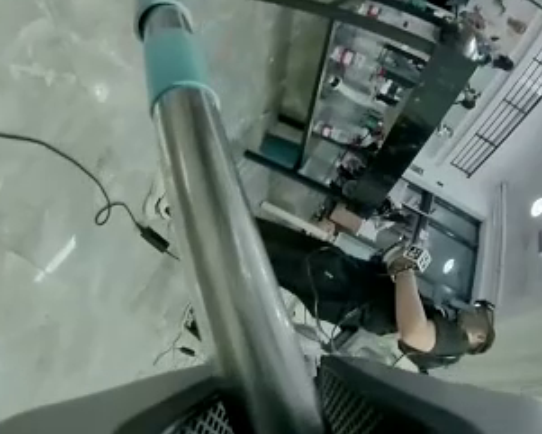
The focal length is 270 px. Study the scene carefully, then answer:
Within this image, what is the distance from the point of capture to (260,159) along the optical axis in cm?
166.2

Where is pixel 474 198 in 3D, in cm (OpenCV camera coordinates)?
(597.6, -59.3, 679.8)

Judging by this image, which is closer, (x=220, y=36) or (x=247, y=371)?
(x=247, y=371)

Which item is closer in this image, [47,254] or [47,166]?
[47,166]

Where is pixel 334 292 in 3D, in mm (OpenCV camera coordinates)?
(239, 290, 993)

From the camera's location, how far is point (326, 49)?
996 mm

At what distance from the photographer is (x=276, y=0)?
0.856m

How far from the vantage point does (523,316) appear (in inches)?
72.42

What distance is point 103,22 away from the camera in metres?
0.525

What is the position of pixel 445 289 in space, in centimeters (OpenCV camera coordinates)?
(439.5, 180.1, 592.5)

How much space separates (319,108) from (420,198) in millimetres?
7215

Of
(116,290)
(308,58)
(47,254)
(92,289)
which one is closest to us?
(47,254)

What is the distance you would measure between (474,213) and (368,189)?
767.9 cm

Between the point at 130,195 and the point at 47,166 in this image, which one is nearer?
the point at 47,166

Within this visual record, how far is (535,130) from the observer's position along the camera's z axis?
4953 mm

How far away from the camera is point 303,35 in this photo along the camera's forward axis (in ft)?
4.596

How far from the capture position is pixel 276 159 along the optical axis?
1.813 m

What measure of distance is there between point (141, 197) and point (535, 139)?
854.8 cm

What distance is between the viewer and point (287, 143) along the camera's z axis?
1.862 m

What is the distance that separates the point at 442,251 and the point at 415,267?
6913 mm

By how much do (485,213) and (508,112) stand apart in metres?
2.940

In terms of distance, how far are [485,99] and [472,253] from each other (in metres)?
4.117

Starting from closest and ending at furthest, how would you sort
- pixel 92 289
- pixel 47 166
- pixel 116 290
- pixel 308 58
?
pixel 47 166, pixel 92 289, pixel 116 290, pixel 308 58
